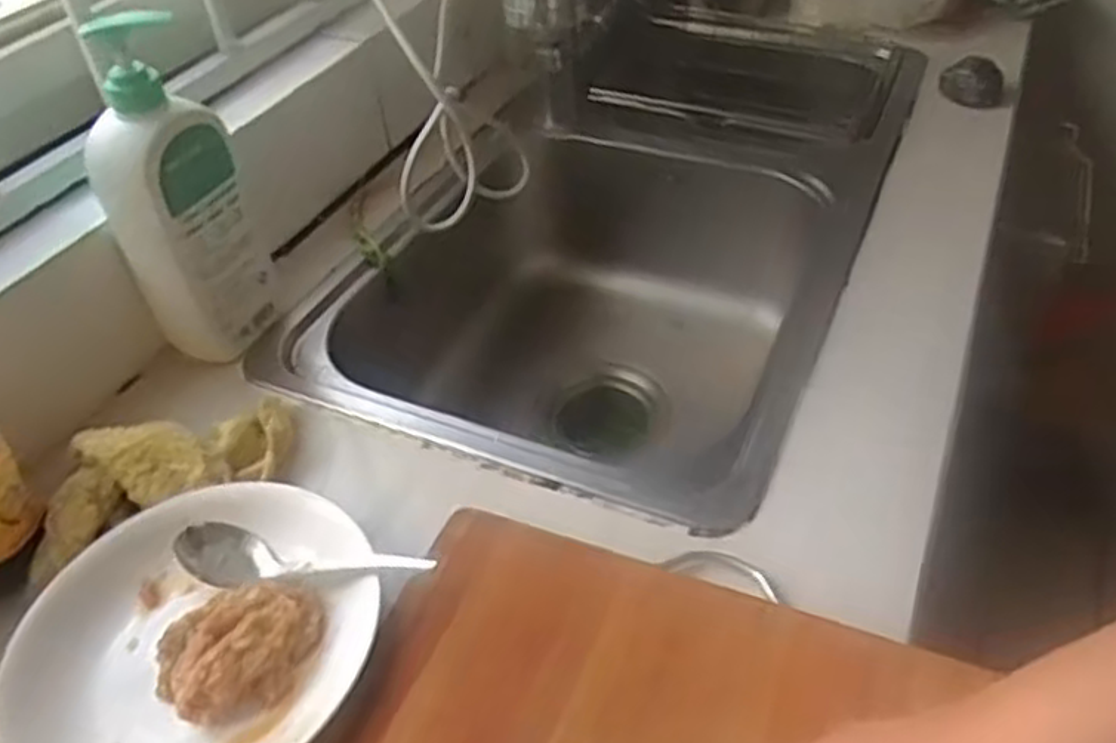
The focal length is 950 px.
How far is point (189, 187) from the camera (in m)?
0.68
